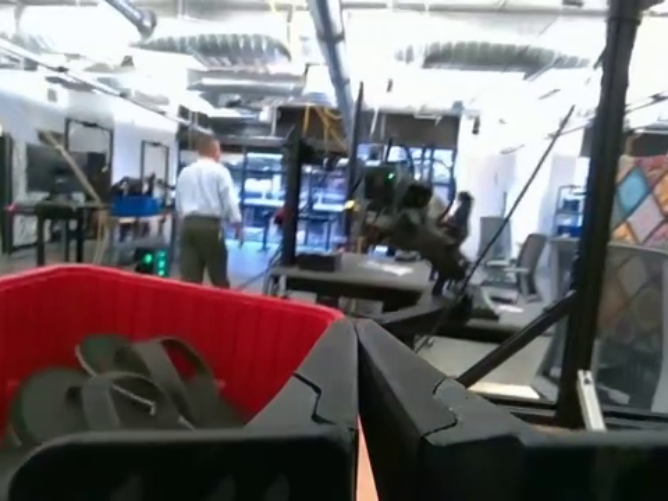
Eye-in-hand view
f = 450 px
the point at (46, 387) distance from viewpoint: 468 mm.
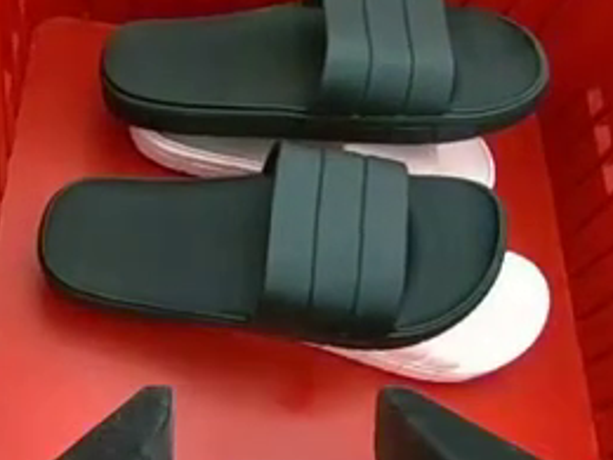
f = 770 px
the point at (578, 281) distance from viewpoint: 549 mm.
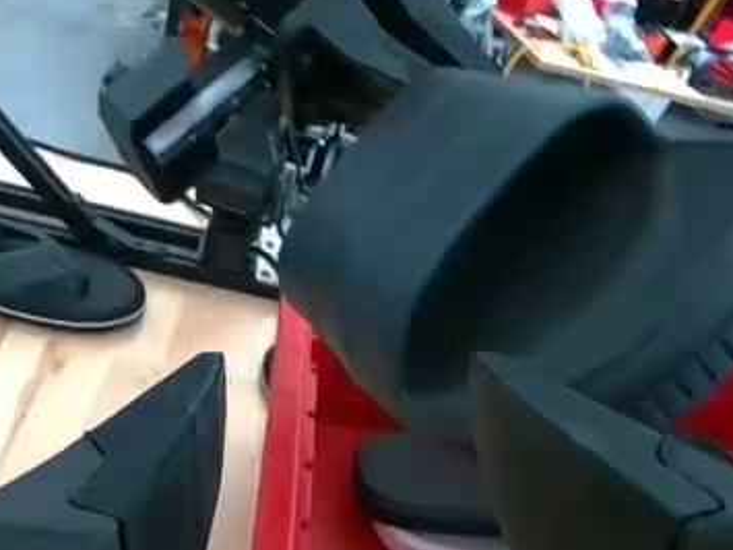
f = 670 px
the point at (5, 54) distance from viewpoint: 2609 mm.
